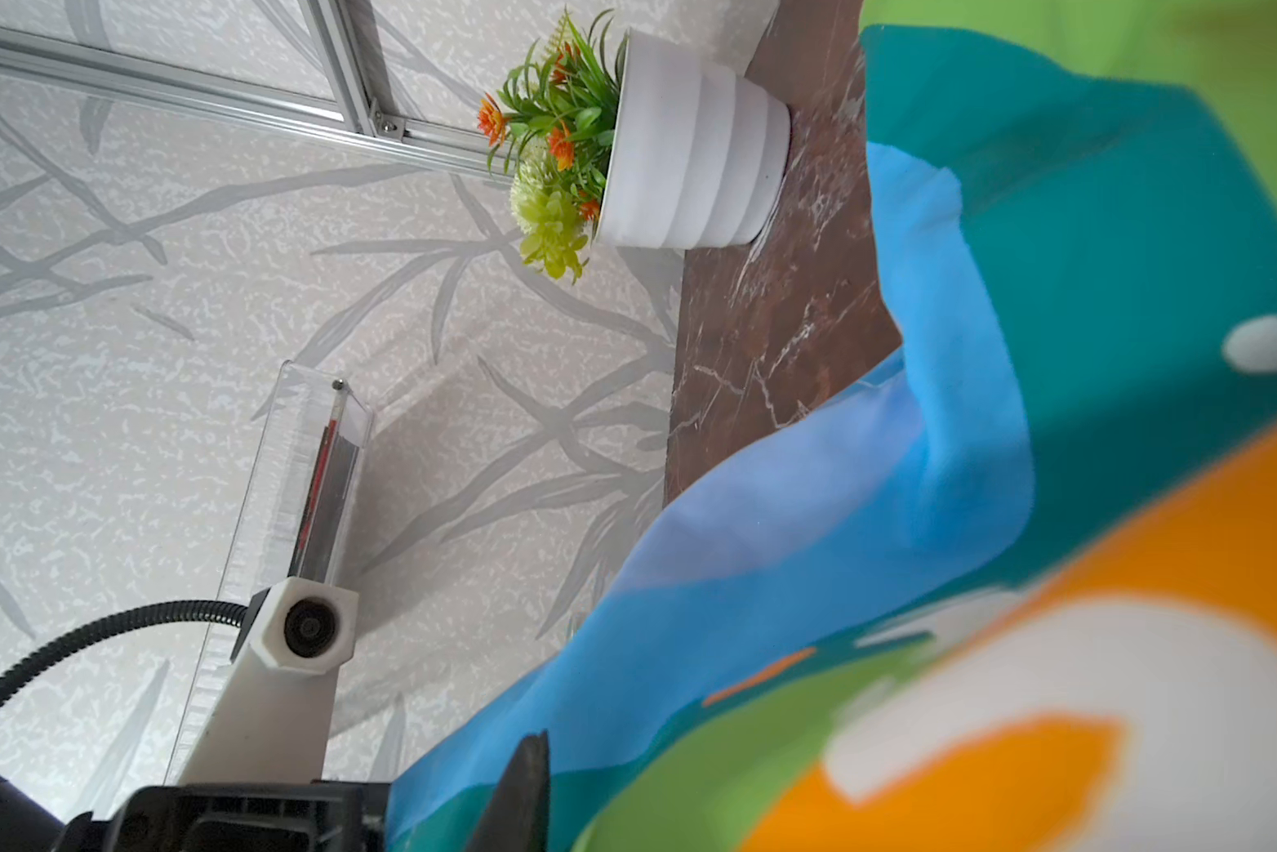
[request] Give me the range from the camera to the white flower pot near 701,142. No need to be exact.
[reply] The distance between the lens and the white flower pot near 701,142 is 34cm.
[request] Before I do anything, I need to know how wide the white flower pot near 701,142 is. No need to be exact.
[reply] To fit around the white flower pot near 701,142, the fingers should spread 12cm.
